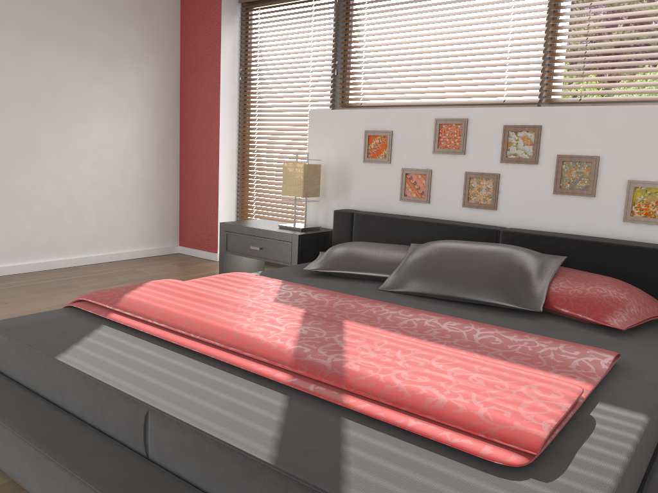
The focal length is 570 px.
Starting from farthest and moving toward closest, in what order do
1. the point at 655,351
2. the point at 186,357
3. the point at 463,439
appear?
the point at 655,351 → the point at 186,357 → the point at 463,439

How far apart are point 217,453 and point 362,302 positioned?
1.11 metres

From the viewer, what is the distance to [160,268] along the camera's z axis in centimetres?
431

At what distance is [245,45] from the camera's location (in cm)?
458

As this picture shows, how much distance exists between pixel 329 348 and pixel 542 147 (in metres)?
1.90

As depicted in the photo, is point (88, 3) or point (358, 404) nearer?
point (358, 404)

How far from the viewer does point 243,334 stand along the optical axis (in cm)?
170

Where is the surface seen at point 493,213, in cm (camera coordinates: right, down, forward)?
(91, -18, 314)

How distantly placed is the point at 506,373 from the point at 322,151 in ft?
8.46

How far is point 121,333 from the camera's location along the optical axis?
182 cm

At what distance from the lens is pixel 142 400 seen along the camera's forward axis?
1338 millimetres

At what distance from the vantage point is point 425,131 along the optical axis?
3.34m

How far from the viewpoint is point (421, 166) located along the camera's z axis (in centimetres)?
338

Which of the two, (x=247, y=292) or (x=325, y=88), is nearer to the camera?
(x=247, y=292)

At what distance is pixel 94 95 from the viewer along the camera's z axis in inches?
165

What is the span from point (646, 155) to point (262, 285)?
188 cm

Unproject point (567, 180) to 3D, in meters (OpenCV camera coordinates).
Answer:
(1.21, -0.34, 2.88)

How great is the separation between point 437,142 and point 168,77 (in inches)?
99.5

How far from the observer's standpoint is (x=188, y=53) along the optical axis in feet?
15.4

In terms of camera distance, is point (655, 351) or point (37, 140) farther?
point (37, 140)

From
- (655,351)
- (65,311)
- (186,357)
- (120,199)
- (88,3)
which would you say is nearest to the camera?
(186,357)

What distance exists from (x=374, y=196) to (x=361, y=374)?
2.27 metres

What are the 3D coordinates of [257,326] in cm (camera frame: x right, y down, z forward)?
(-22, 25, 178)
